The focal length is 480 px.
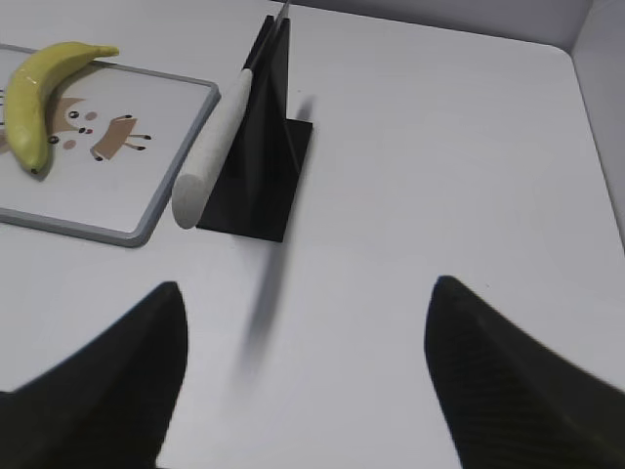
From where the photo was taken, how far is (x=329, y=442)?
0.328 m

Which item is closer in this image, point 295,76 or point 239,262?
point 239,262

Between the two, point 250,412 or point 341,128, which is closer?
point 250,412

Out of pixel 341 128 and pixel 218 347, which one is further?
pixel 341 128

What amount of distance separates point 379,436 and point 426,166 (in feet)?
0.884

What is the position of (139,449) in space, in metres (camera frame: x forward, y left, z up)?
(0.090, 0.033, -0.044)

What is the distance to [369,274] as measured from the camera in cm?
41.1

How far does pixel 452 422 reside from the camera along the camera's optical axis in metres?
0.107

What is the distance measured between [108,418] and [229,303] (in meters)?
0.312

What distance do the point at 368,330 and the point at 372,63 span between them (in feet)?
1.167

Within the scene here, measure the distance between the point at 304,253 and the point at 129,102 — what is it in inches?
10.19

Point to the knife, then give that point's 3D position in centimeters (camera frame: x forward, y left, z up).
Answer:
(216, 161), at (28.2, 5.8, 3.2)

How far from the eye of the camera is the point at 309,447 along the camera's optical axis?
12.80 inches

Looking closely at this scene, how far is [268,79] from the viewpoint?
0.379m

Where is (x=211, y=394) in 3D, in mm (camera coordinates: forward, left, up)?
(341, 73, -126)

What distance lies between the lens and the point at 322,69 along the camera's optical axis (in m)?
0.583

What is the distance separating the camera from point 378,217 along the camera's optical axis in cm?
45.0

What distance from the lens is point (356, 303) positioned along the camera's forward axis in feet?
1.291
